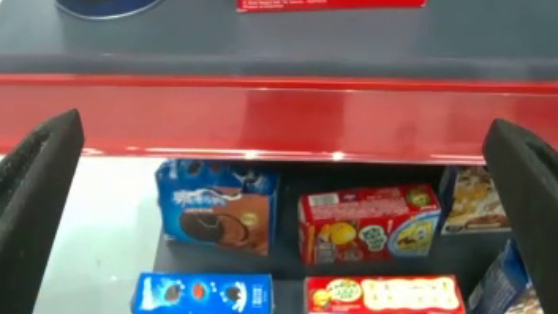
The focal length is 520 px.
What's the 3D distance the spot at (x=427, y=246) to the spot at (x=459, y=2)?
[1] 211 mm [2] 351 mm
2
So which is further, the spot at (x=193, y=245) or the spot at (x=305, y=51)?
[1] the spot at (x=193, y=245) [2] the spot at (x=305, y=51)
1
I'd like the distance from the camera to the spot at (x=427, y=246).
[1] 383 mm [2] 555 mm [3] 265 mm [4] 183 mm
2
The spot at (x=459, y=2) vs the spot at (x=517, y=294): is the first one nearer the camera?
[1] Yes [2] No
1
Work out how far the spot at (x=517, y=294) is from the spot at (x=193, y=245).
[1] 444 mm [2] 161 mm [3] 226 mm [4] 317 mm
4
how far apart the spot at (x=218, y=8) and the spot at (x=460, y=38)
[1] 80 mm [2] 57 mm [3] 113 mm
3
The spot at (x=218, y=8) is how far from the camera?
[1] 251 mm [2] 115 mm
1
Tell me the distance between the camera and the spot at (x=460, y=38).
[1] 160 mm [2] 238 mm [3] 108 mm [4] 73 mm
2
